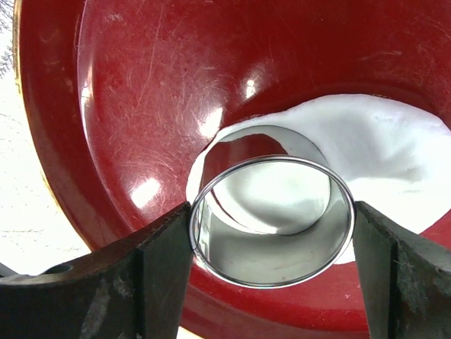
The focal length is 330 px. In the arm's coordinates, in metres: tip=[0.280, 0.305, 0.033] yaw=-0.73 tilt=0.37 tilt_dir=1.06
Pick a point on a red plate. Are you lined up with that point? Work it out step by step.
Red plate: at (147, 48)
Where the gripper would land: (275, 192)
Gap right in the picture ≈ -0.057 m
Gap up in the picture ≈ 0.065 m
Picture right, in the arm's axes = (cos(yaw), sin(yaw)) = (cos(-0.73), sin(-0.73)) = (0.745, -0.667)
Picture up, in the arm's axes = (-sin(yaw), cos(yaw)) = (0.667, 0.745)
Move = gap right × picture right + gap up × picture up = -0.057 × (0.745, -0.667) + 0.065 × (0.667, 0.745) = (0.001, 0.086) m
Target = tip + move = (0.280, 0.305) + (0.001, 0.086) = (0.281, 0.391) m
Distance to move = √(0.001² + 0.086²) = 0.086 m
Lined up (within 0.02 m)? 0.086 ≥ 0.02, so no
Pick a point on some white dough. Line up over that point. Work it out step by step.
White dough: at (387, 145)
Where the gripper would land: (275, 192)
Gap right in the picture ≈ 0.048 m
Gap up in the picture ≈ 0.028 m
Picture right, in the arm's axes = (cos(yaw), sin(yaw)) = (cos(-0.73), sin(-0.73)) = (0.745, -0.667)
Picture up, in the arm's axes = (-sin(yaw), cos(yaw)) = (0.667, 0.745)
Move = gap right × picture right + gap up × picture up = 0.048 × (0.745, -0.667) + 0.028 × (0.667, 0.745) = (0.054, -0.011) m
Target = tip + move = (0.280, 0.305) + (0.054, -0.011) = (0.334, 0.294) m
Distance to move = √(0.054² + (-0.011)²) = 0.055 m
Already lined up (within 0.02 m)? 0.055 ≥ 0.02, so no
